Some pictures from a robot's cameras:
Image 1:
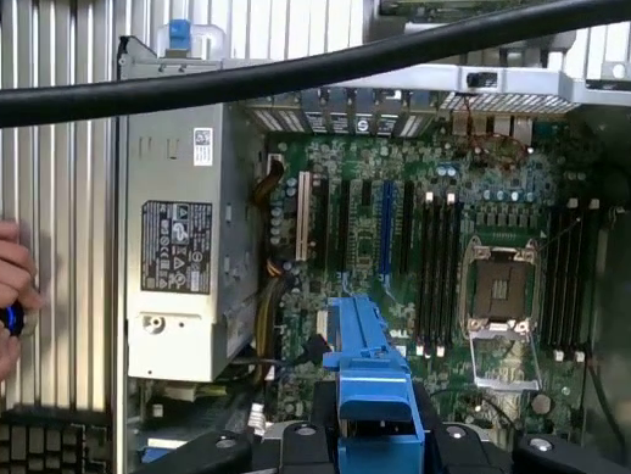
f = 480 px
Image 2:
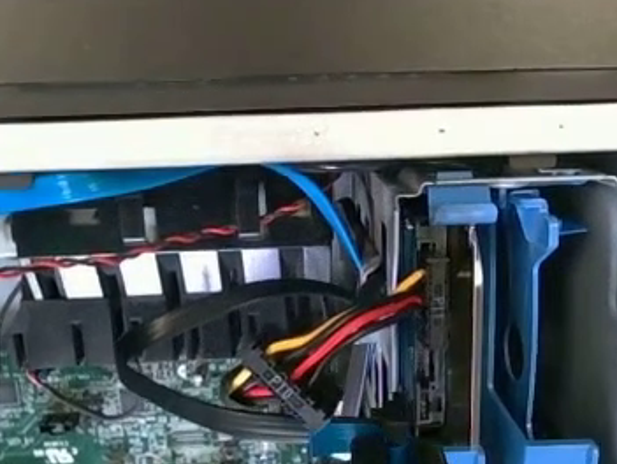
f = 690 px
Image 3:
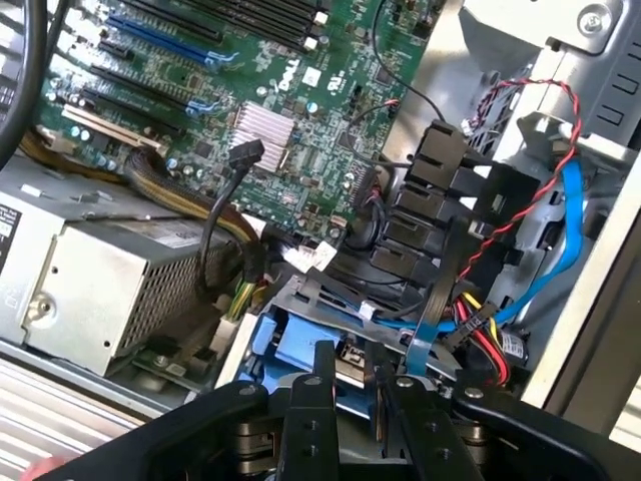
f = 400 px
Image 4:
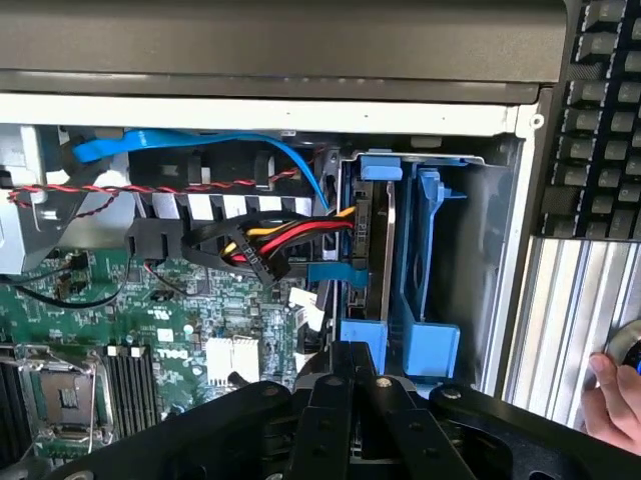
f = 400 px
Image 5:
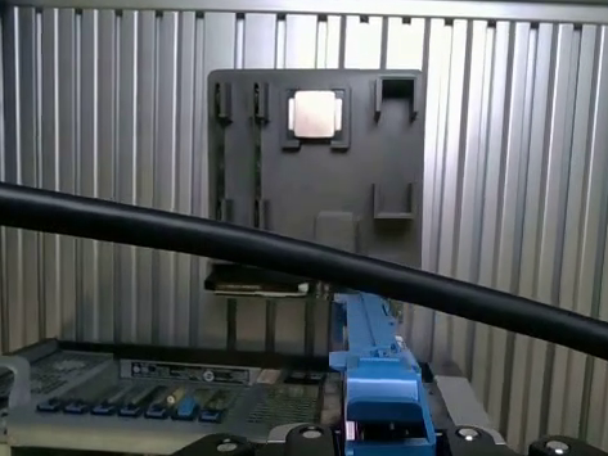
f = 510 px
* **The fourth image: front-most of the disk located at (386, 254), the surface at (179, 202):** The disk located at (386, 254)
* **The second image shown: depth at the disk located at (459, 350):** 19 cm
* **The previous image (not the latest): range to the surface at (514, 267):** 16 cm
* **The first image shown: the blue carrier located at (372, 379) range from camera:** 12 cm
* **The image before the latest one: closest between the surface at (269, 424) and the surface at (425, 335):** The surface at (269, 424)
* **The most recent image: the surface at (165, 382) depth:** 48 cm
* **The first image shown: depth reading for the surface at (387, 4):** 42 cm
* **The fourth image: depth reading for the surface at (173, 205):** 23 cm
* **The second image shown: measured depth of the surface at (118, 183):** 17 cm
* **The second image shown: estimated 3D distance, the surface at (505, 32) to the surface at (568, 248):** 10 cm
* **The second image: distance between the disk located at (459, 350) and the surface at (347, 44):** 9 cm
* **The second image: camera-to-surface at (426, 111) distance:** 16 cm
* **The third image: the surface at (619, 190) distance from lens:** 17 cm
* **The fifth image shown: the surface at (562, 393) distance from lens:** 48 cm
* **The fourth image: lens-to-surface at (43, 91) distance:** 15 cm
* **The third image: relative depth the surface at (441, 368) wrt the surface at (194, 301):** -9 cm
